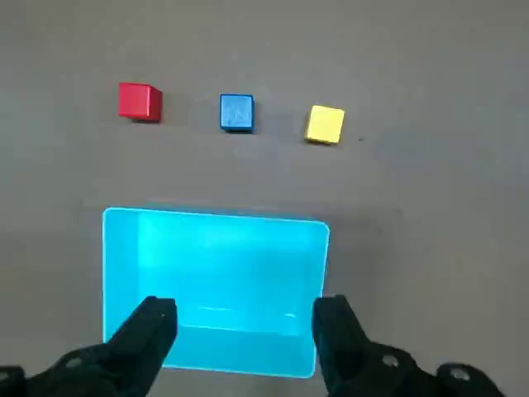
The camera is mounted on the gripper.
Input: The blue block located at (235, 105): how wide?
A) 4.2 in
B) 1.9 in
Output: B)
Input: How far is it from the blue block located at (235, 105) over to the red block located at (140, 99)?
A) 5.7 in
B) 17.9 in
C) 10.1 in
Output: A)
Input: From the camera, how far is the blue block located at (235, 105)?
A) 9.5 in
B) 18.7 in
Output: B)
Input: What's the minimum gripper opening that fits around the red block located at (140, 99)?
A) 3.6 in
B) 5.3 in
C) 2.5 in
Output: C)
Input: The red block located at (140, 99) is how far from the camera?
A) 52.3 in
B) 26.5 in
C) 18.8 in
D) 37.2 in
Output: C)
